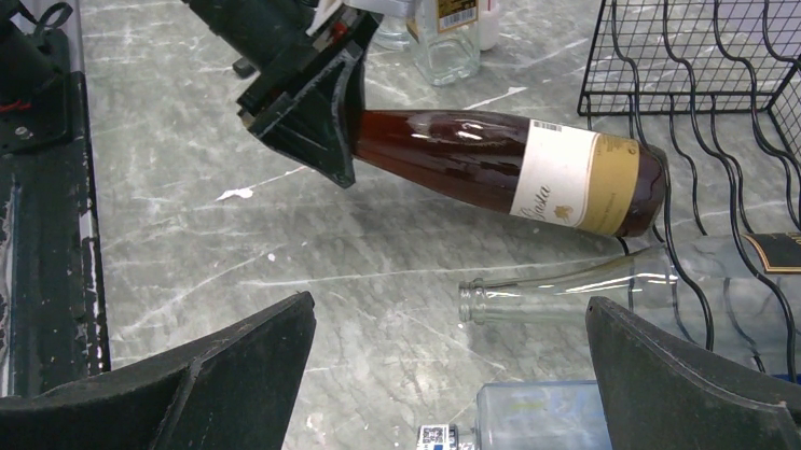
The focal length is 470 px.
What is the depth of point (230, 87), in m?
0.509
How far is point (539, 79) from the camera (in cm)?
50.5
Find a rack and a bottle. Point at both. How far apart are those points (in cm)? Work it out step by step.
Rack: at (754, 80), depth ≈ 45.5 cm
Bottle: at (538, 170), depth ≈ 33.7 cm
Difference across the image ≈ 25.6 cm
Depth difference = 45.5 - 33.7 = 11.8 cm
Total distance = √(difference across the image² + depth difference²) = √(25.6² + 11.8²) = 28.2 cm
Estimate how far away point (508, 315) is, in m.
0.320
